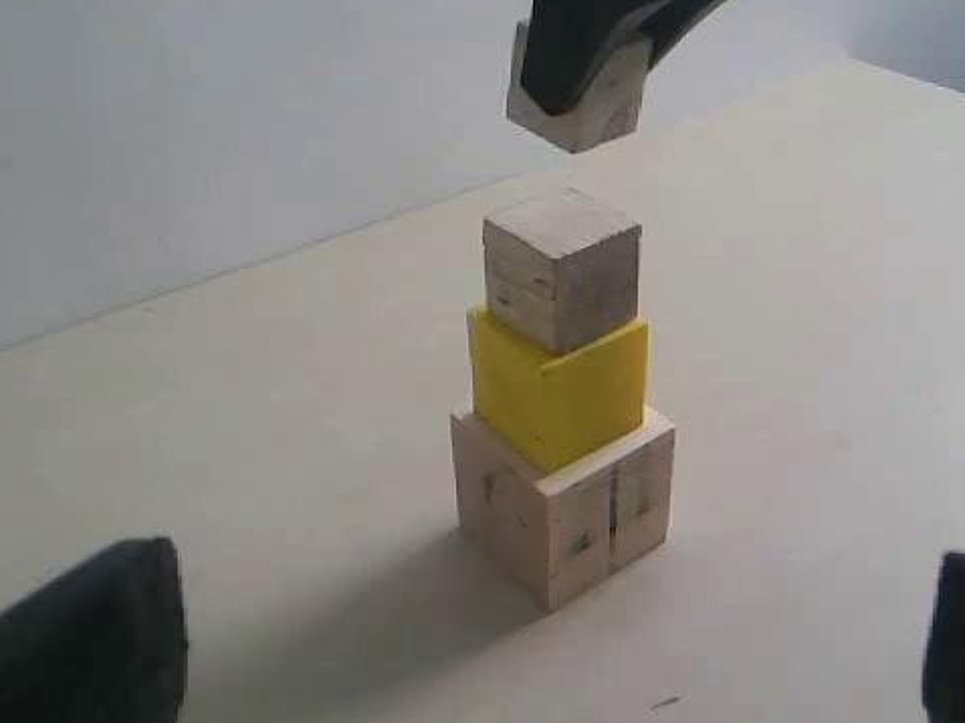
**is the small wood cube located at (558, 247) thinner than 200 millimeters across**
yes

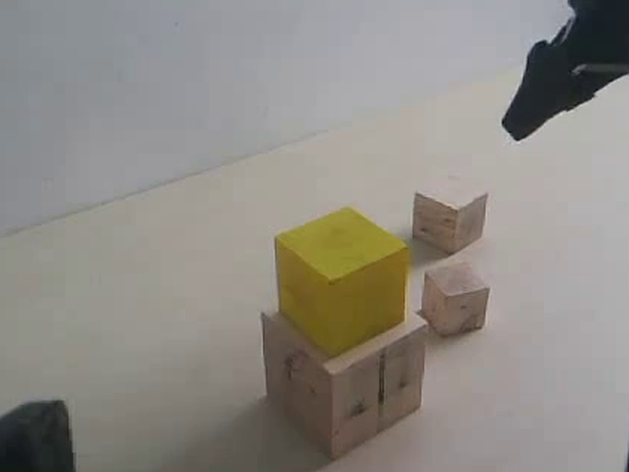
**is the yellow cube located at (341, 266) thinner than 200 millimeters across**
yes

